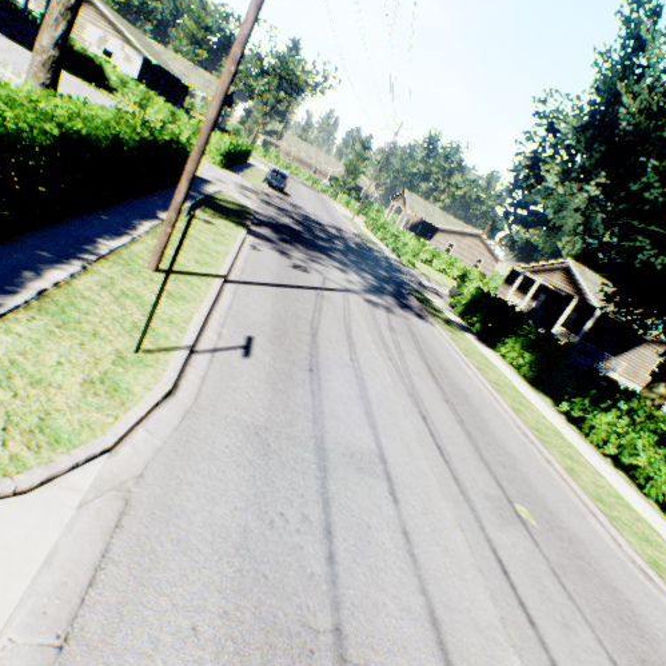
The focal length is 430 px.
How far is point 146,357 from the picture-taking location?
6067 mm

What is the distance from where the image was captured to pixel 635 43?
1075 centimetres

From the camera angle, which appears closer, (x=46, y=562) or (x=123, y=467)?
(x=46, y=562)

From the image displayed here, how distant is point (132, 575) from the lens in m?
3.50

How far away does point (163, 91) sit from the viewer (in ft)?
155

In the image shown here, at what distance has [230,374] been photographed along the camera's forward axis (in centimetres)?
694

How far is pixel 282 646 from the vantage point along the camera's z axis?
11.6ft

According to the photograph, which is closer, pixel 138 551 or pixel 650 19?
pixel 138 551

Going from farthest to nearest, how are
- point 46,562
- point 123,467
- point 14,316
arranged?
point 14,316
point 123,467
point 46,562

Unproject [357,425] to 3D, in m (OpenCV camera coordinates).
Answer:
(0.44, 1.58, 7.40)

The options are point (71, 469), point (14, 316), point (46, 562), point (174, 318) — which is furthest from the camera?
point (174, 318)

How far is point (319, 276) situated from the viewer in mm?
16141

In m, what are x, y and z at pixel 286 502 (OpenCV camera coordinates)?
(-0.52, 1.94, 4.97)

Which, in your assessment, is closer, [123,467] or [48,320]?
[123,467]

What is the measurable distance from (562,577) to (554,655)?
173 centimetres

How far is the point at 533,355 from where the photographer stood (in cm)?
1759

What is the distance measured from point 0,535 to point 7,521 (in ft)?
0.44

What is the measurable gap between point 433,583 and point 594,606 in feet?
9.75

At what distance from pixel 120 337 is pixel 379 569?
15.0ft

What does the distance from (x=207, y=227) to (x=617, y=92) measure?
12785 millimetres

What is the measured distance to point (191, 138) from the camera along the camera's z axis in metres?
19.0

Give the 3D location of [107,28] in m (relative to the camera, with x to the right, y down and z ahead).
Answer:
(-19.10, -25.99, 37.31)

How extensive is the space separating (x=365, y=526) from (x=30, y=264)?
624cm
